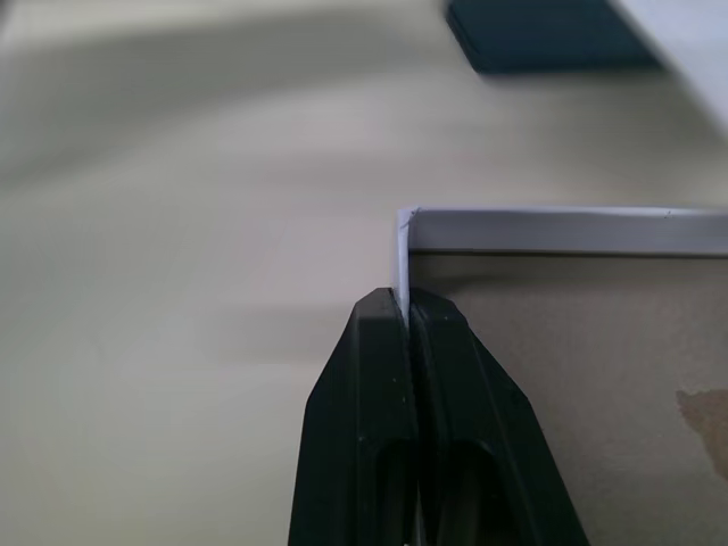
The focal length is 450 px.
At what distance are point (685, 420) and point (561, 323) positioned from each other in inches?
1.25

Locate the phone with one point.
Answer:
[547, 34]

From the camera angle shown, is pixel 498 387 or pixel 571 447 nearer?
pixel 498 387

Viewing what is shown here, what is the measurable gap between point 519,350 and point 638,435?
2.9 centimetres

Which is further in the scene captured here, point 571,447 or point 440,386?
point 571,447

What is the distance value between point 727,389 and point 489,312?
0.06m

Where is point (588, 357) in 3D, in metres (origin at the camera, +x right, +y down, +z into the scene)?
(0.053, 0.019, 0.102)

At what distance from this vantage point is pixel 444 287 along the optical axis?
10.7cm

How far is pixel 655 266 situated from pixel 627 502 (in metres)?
0.06

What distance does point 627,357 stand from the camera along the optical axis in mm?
102

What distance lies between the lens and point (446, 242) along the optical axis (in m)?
0.11

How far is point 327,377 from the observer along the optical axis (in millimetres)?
68

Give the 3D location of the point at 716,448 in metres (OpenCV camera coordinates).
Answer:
(0.075, 0.037, 0.093)

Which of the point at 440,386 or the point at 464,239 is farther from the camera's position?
the point at 464,239

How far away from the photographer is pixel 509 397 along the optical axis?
63mm

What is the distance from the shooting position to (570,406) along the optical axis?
96mm

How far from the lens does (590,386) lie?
99mm

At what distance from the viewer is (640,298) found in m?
0.11
